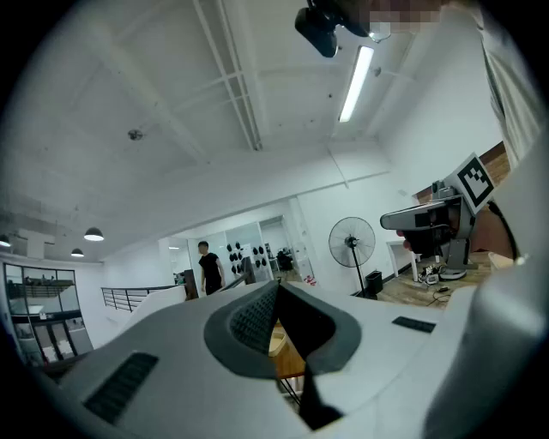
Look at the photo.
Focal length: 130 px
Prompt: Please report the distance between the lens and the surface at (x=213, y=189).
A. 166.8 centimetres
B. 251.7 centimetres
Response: B. 251.7 centimetres

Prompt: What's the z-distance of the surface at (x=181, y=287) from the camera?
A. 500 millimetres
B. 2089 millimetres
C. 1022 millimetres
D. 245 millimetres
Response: B. 2089 millimetres

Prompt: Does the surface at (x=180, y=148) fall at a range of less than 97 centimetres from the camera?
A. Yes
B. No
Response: B. No

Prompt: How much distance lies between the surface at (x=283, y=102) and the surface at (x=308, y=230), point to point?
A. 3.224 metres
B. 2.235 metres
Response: B. 2.235 metres

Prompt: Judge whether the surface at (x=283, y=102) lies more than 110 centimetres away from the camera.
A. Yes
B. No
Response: A. Yes

